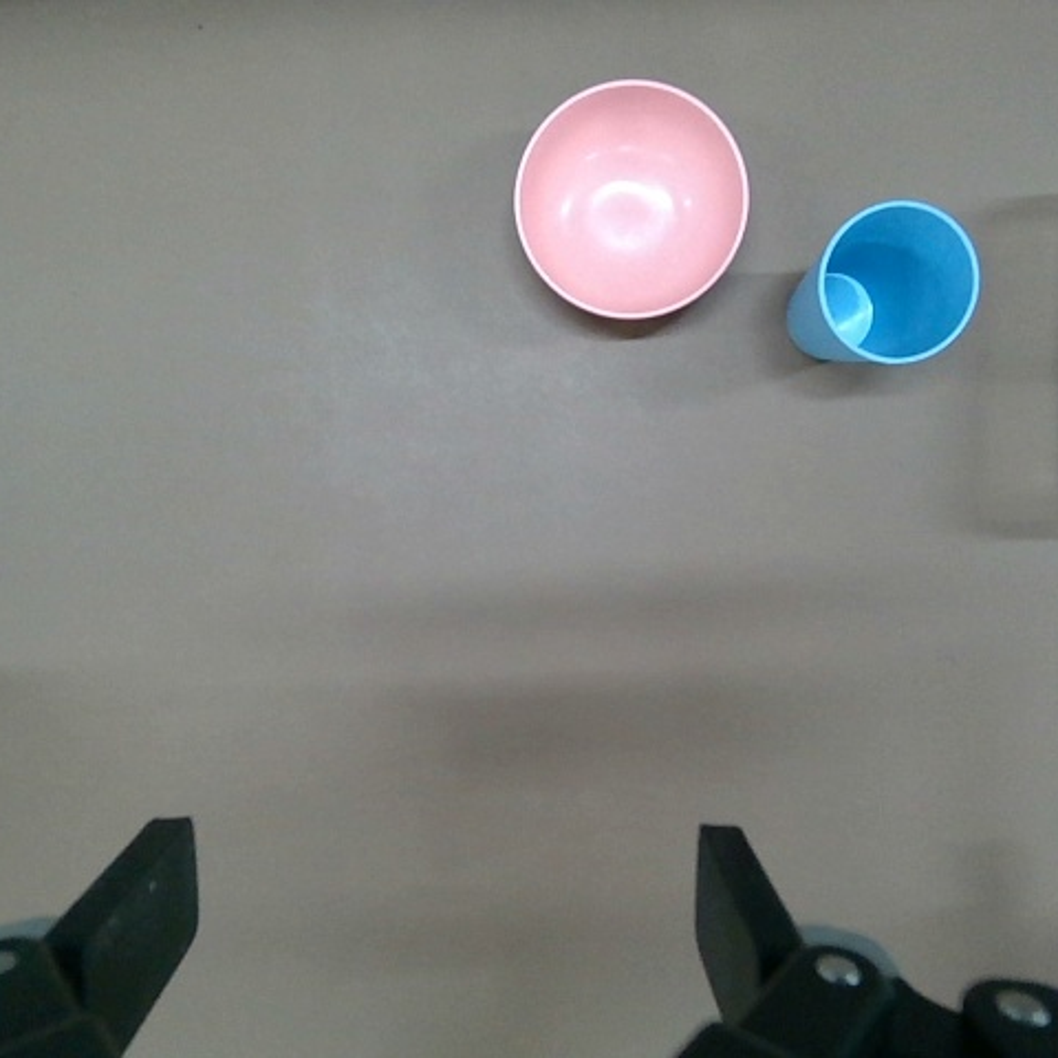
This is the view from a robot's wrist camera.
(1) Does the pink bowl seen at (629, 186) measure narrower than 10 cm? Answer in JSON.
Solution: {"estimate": false}
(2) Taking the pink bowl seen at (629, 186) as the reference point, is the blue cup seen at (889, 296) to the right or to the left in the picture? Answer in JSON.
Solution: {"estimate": "right"}
